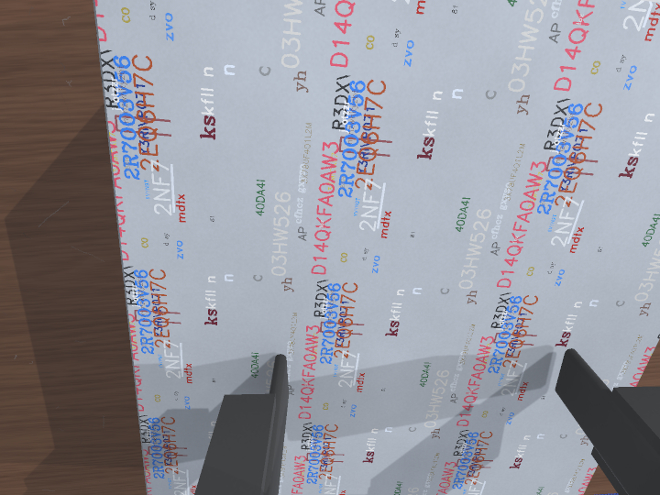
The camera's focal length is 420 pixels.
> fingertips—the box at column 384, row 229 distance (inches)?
2.1
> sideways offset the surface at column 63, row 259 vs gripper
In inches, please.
6.7 to the left
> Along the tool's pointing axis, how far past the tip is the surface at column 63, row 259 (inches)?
3.5
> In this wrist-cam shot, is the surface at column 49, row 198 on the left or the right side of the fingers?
left
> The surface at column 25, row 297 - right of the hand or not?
no
